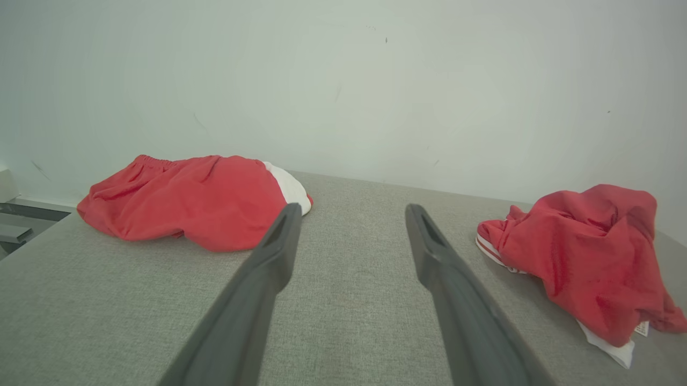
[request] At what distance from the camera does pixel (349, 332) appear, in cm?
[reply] 21.4 centimeters
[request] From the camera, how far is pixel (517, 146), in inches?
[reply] 25.3 inches
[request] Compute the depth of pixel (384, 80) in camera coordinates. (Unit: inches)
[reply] 22.6 inches
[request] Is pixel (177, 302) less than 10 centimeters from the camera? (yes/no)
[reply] No
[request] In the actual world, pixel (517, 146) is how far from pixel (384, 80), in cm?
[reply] 37.7 centimeters
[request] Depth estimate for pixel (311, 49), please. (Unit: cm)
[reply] 54.8 centimeters
